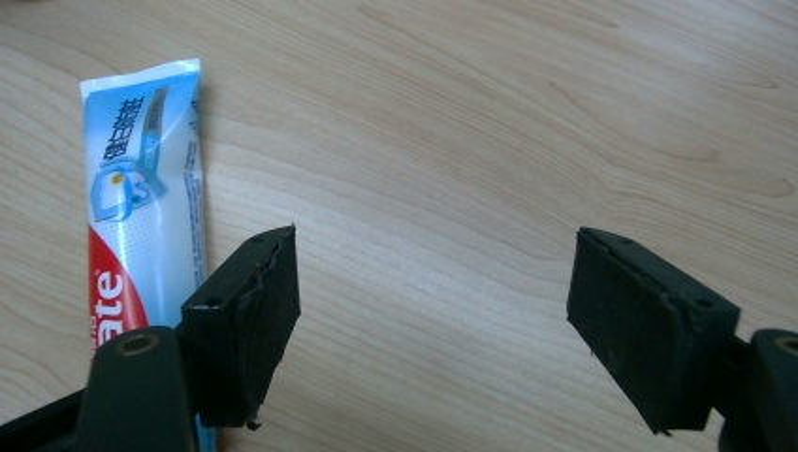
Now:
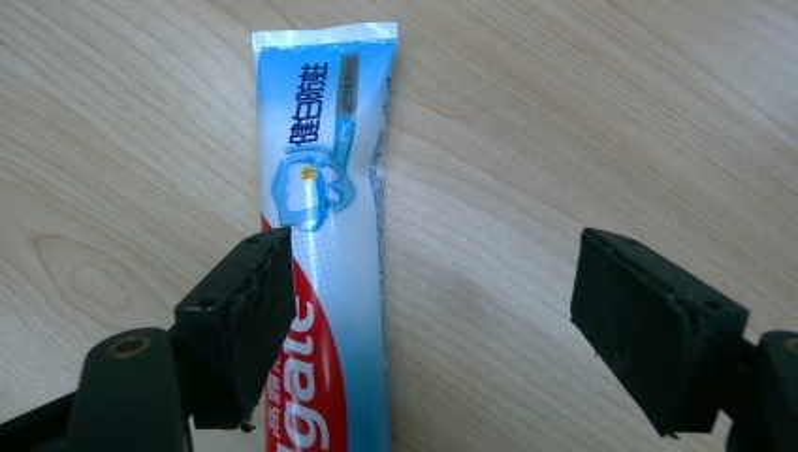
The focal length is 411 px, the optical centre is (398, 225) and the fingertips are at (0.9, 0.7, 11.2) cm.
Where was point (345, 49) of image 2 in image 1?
[158, 85]
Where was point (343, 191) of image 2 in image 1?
[150, 188]
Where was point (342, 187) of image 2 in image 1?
[149, 185]
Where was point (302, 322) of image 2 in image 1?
[113, 291]
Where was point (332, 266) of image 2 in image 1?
[139, 245]
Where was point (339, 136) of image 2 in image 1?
[145, 148]
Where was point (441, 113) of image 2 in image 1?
[249, 124]
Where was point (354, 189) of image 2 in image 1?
[164, 187]
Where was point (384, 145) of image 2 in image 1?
[199, 154]
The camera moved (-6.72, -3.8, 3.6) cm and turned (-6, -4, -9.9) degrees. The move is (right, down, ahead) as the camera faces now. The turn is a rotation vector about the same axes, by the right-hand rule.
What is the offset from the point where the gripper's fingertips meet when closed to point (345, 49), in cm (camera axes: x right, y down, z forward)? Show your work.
Same point in image 1: (158, 85)
Lens distortion: small
Without the rotation = (158, 85) rotated by (6, 4, 9.9) degrees = (216, 3)
Parallax in x = 216 - 345 = -129 px
Pixels from centre = 216 - 398 = -182 px
Depth = (focal length · move right - pixels from centre · move ahead) / parallax = (411 · (-6.72) - (-182) · 3.6) / (-129) = (-2761.92 - (-655.2)) / (-129) = -2106.72 / (-129) = 16.3 cm
Right of the camera = (x - centre x) · depth / focal length = (345 - 398) · 16.3 / 411 = -2.1 cm
Down from the camera = (y - centre y) · depth / focal length = (49 - 225) · 16.3 / 411 = -7.0 cm
From the fingertips = (right, down, depth) - fingertips = (-2.1, -7.0, 16.3) - (0.9, 0.7, 11.2) = (-3.0, -7.7, 5.1) cm
Between the fingers? no
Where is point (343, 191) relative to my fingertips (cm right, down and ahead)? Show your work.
Same point in image 1: (150, 188)
Lens distortion: small
Without the rotation = (150, 188) rotated by (6, 4, 9.9) degrees = (196, 107)
Parallax in x = 196 - 343 = -147 px
Pixels from centre = 196 - 398 = -202 px
Depth = (focal length · move right - pixels from centre · move ahead) / parallax = (411 · (-6.72) - (-202) · 3.6) / (-147) = (-2761.92 - (-727.2)) / (-147) = -2034.72 / (-147) = 13.8 cm
Right of the camera = (x - centre x) · depth / focal length = (343 - 398) · 13.8 / 411 = -1.8 cm
Down from the camera = (y - centre y) · depth / focal length = (191 - 225) · 13.8 / 411 = -1.1 cm
From the fingertips = (right, down, depth) - fingertips = (-1.8, -1.1, 13.8) - (0.9, 0.7, 11.2) = (-2.7, -1.8, 2.6) cm
Between the fingers? no
